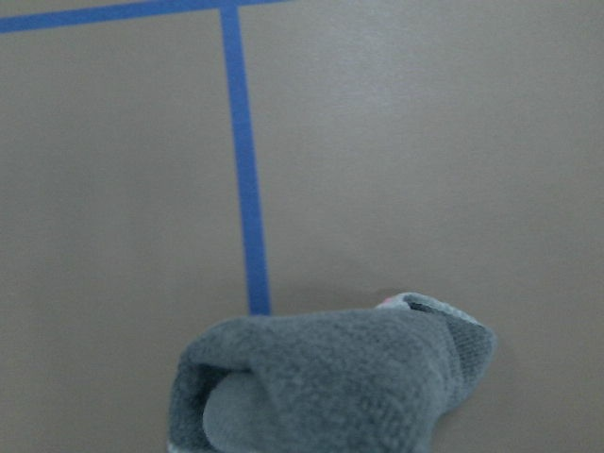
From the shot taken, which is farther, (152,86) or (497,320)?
(152,86)

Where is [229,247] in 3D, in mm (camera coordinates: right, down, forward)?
(-35, 11, 206)

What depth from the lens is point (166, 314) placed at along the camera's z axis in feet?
0.648

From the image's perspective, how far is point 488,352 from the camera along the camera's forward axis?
7.48 inches

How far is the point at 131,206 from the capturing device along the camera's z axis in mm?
210

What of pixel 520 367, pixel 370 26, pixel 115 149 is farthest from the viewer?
pixel 370 26

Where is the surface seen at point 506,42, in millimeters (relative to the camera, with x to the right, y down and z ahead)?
(111, -100, 238)

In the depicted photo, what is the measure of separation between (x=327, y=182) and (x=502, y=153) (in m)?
0.091

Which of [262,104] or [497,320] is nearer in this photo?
[497,320]

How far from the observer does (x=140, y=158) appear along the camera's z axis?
0.708ft

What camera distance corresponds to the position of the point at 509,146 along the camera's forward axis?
0.731ft

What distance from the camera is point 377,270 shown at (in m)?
0.205

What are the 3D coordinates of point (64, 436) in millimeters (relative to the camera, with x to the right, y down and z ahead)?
(-101, 90, 184)

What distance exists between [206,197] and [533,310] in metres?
0.163

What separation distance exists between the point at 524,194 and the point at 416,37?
0.102m

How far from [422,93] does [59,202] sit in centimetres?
18.9

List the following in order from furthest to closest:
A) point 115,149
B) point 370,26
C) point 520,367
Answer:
point 370,26 → point 115,149 → point 520,367

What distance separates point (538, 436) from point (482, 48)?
0.636 ft

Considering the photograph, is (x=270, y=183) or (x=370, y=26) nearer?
(x=270, y=183)

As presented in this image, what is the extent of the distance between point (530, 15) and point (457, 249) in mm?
144

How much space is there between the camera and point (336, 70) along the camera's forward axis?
0.758ft

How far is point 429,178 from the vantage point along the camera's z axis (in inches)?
8.55

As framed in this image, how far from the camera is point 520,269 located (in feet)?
0.680
